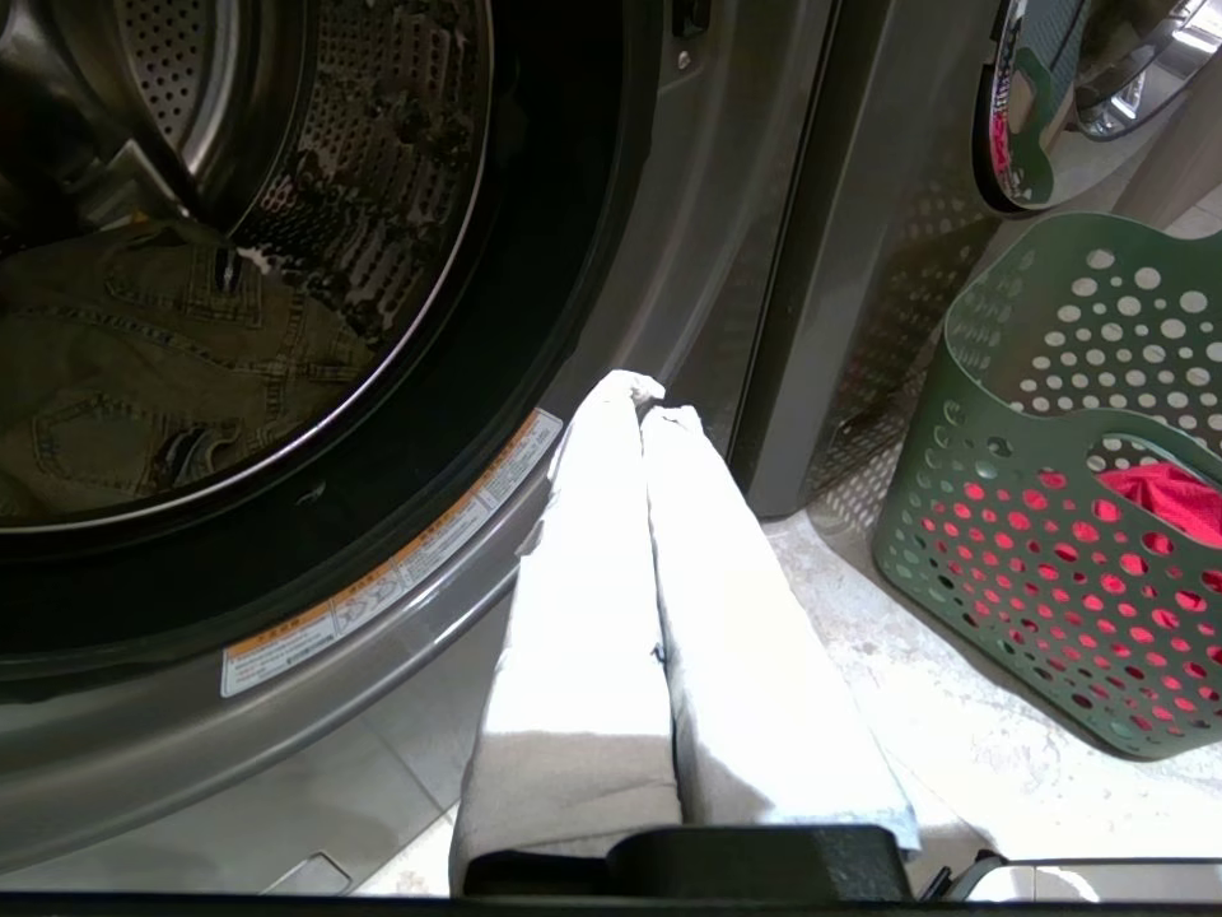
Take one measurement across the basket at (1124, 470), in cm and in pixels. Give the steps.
Physical size ≈ 45.6 cm
Edge pixels: (1124, 220), (1124, 754)
Size in the image = 754 - 220 = 534 px
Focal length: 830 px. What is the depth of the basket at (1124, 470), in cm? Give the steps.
Distance = focal length * physical size / size in the image = 830 * 45.6 / 534 = 70.9 cm
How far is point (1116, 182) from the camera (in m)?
0.88
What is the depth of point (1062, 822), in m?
0.69
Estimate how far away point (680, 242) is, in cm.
47.7
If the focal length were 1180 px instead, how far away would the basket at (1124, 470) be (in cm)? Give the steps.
Distance = focal length * physical size / size in the image = 1180 * 45.6 / 534 = 100.8 cm
